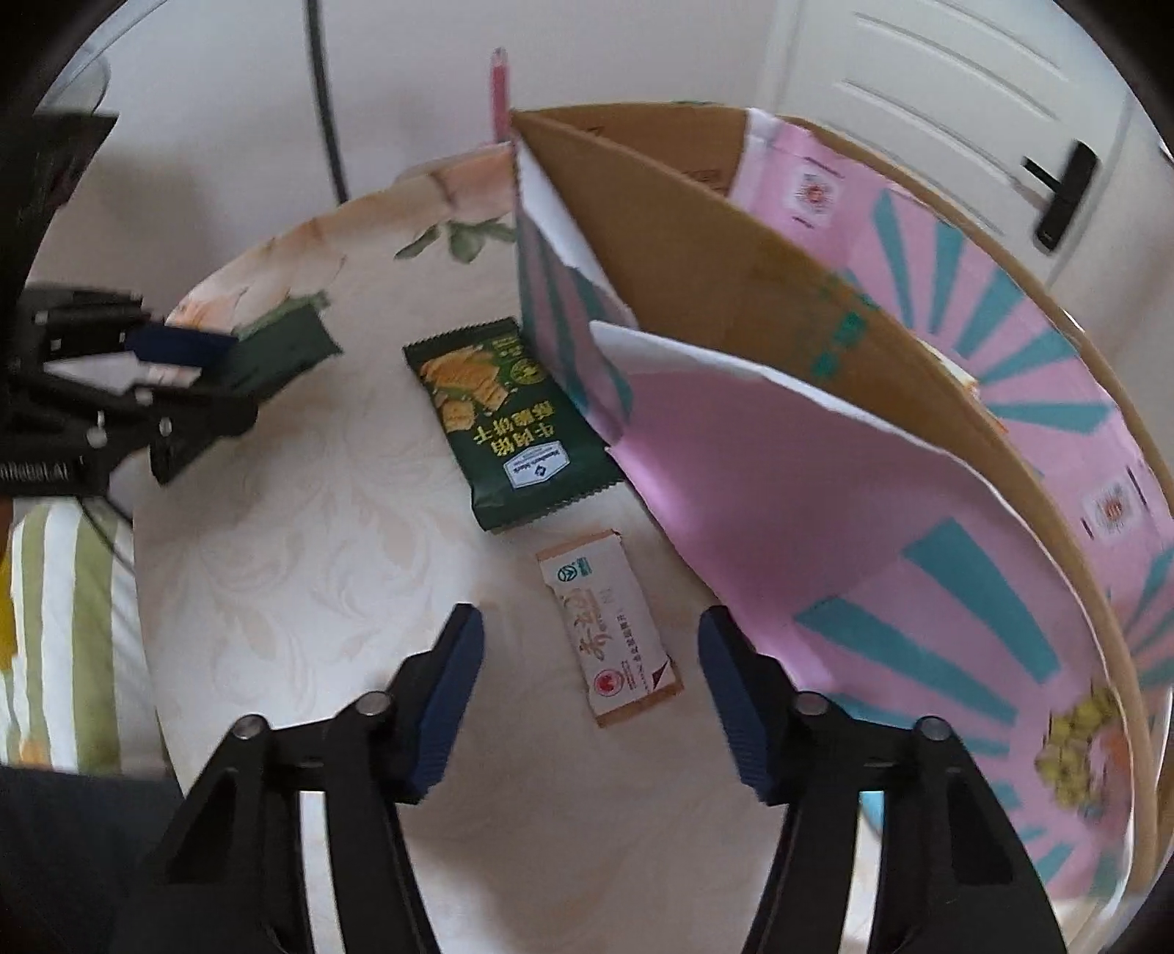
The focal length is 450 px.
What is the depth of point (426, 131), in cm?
55.5
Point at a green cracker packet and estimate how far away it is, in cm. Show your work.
Location: (475, 372)
Edge pixels: (449, 441), (563, 392)
Apparent size = √((563 - 449)² + (441 - 392)²) = 124 px
Physical size ≈ 4.5 cm
Distance from the camera = focal length · physical size / apparent size = 450 · 4.5 / 124 = 16.3 cm
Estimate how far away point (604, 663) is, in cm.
12.3
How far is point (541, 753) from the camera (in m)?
0.112
